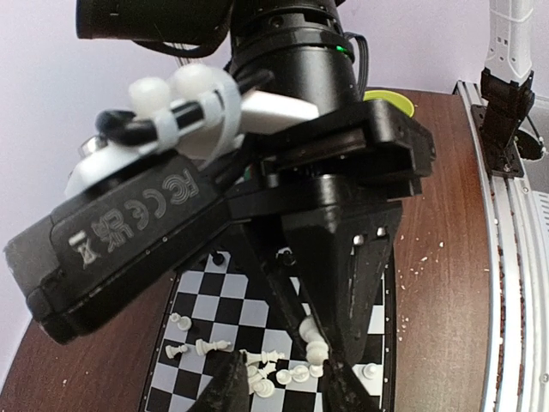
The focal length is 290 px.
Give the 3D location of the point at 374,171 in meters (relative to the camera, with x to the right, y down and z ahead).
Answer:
(0.029, -0.014, 0.087)

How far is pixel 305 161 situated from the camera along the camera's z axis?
0.092 meters

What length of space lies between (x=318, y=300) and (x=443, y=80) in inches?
26.82

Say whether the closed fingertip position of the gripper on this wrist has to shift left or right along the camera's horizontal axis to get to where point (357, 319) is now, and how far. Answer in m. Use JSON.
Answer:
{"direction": "right", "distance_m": 0.030}

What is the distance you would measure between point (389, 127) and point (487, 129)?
478 millimetres

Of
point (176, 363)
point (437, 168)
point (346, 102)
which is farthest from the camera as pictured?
point (437, 168)

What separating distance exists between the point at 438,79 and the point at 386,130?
26.15 inches

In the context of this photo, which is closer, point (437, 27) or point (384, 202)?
point (384, 202)

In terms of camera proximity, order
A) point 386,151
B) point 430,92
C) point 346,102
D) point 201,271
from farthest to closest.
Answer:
point 430,92
point 201,271
point 346,102
point 386,151

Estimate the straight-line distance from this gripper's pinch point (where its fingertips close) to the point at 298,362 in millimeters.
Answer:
203

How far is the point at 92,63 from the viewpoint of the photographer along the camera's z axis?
0.474 m

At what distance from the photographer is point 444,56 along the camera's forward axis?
51.3 centimetres

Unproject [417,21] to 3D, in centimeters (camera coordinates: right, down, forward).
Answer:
(28.2, -40.3, 47.0)

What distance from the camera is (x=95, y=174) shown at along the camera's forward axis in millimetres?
46

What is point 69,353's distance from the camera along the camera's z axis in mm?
334

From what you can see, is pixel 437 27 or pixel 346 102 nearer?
pixel 346 102

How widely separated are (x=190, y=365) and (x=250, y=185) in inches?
10.74

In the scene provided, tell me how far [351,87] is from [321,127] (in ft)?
0.116

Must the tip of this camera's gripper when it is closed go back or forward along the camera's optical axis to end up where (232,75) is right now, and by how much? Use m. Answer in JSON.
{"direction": "forward", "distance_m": 0.021}

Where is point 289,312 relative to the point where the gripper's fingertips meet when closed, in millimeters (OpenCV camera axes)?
(2, -11, 28)

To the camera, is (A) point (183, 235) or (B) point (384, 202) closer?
(A) point (183, 235)

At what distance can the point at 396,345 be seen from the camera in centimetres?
27.2

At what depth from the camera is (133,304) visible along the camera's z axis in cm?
37.0

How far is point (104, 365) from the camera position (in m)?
0.316

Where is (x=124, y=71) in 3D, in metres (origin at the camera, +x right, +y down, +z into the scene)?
(-0.376, -0.339, 0.562)

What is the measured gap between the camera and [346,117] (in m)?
0.078

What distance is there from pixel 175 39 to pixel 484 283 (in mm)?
376
